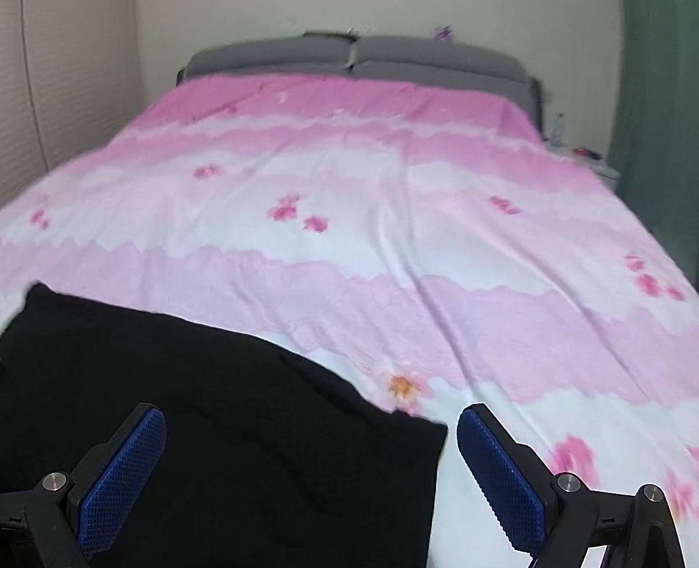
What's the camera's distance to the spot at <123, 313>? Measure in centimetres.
About 32.2 centimetres
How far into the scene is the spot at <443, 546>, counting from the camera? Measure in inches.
About 7.6 inches
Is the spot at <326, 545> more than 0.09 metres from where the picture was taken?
Yes
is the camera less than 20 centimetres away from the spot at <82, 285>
No
